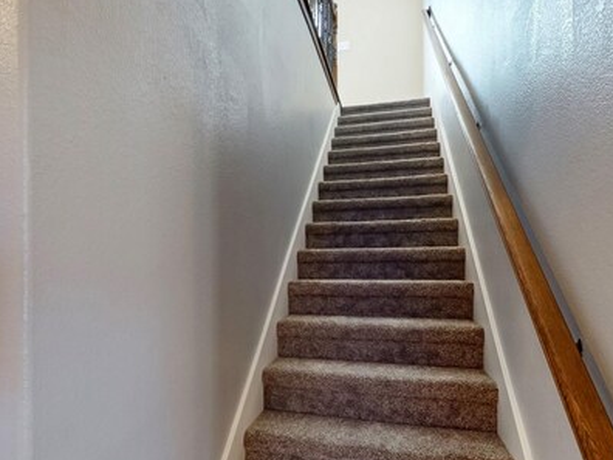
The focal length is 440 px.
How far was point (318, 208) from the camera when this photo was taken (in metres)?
2.93

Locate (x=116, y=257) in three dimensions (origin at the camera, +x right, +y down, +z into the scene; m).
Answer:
(-0.40, 0.06, 0.87)

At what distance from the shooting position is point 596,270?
0.95 meters

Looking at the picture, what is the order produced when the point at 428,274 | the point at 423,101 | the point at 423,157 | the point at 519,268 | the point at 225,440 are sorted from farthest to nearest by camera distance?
1. the point at 423,101
2. the point at 423,157
3. the point at 428,274
4. the point at 225,440
5. the point at 519,268

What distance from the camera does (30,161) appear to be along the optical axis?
0.66m

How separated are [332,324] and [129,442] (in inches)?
48.1

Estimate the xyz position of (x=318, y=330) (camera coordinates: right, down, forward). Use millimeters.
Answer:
(45, 467, 2002)

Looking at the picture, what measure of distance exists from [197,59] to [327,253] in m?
1.38

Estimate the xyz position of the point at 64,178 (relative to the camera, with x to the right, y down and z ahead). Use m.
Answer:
(-0.42, -0.09, 0.73)

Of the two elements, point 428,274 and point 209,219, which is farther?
point 428,274

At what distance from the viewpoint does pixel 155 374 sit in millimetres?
1001

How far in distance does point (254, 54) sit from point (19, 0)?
51.5 inches

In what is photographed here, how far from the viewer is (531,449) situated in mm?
1287

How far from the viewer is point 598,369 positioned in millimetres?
909

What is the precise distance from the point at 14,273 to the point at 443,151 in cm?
301

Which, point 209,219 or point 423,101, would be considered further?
point 423,101

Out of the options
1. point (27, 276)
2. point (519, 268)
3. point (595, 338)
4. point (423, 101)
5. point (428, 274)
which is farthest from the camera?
point (423, 101)

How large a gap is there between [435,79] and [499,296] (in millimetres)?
2631

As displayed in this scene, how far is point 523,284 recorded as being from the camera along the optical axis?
1.11m

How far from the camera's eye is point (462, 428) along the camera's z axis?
1.65 meters

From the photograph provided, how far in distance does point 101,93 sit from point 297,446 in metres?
1.29

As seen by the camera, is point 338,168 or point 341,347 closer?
point 341,347

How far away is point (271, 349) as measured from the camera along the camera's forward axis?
1.93 m
